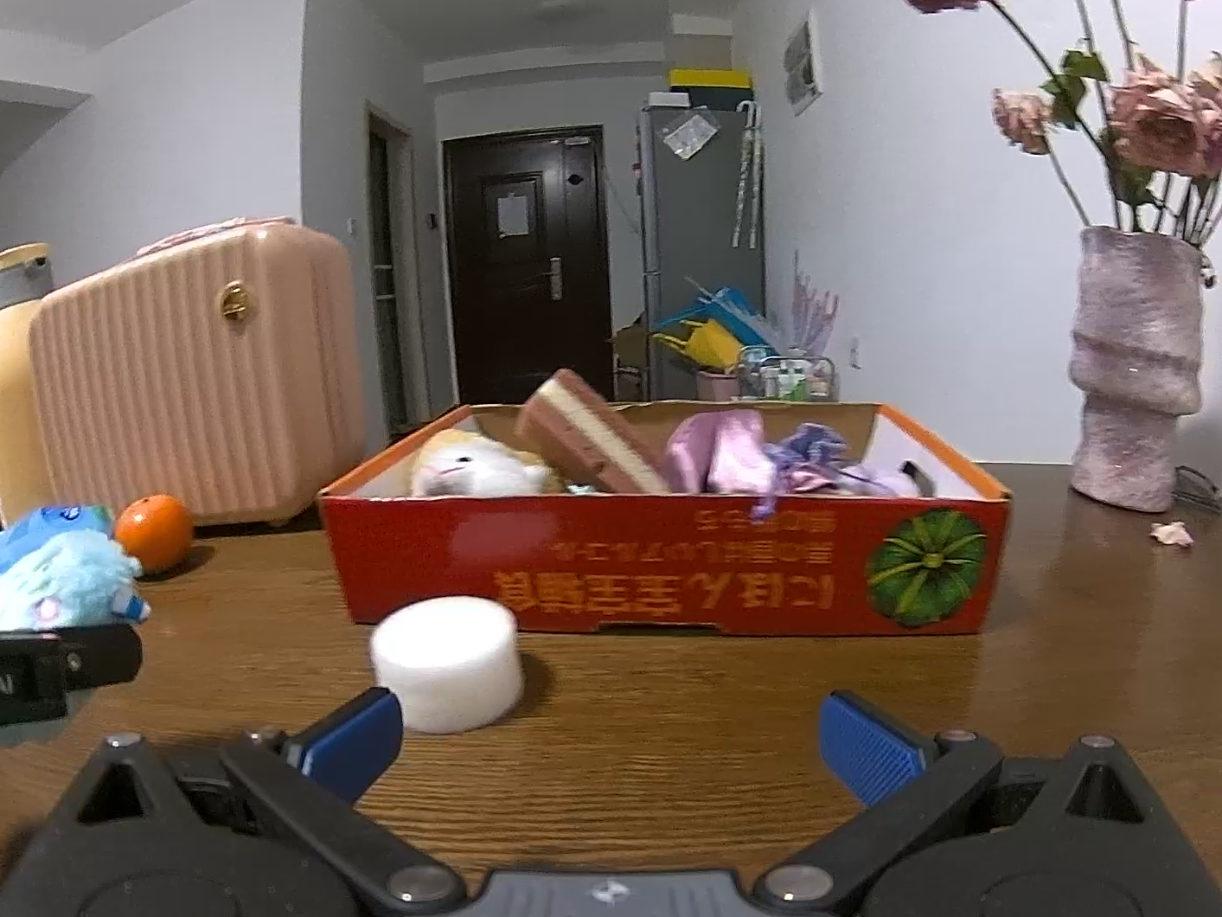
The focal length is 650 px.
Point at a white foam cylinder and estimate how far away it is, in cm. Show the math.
Pixel: (445, 654)
Opposite edges: (374, 672), (518, 658)
Size in the image = sqrt((518 - 374)**2 + (672 - 658)**2) = 145 px
Actual size ~ 5.7 cm
Depth = focal length * actual size / size in the image = 650 * 5.7 / 145 = 25.6 cm
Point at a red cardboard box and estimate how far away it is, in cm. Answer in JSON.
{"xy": [575, 565], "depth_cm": 28.8}
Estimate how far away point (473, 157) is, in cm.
406.7
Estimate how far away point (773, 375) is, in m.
1.855
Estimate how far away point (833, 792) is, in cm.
19.8
